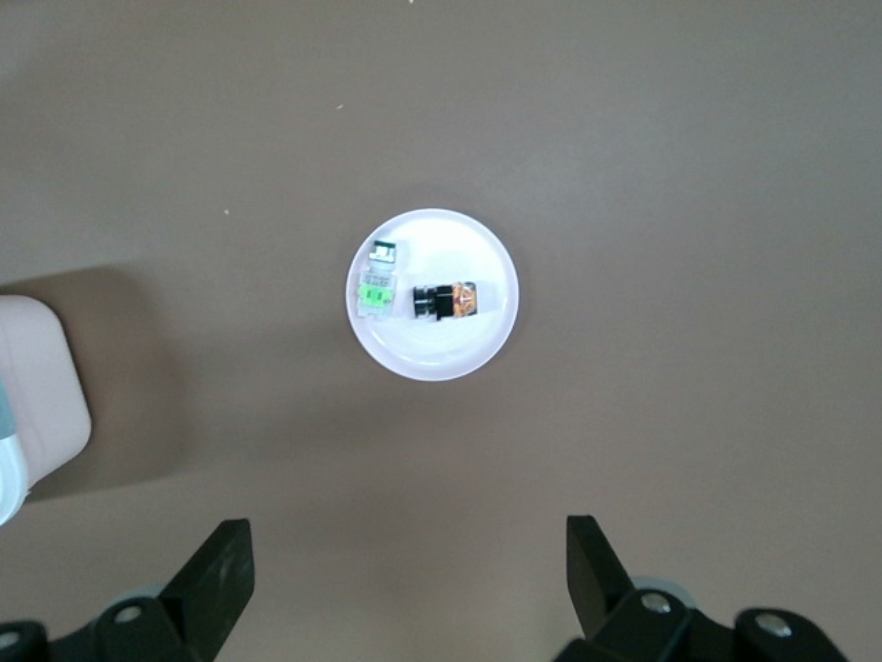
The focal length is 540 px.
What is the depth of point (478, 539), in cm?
63.1
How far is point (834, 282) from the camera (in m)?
0.568
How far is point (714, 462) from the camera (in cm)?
60.5
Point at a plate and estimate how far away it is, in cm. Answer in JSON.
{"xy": [443, 244], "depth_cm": 57.7}
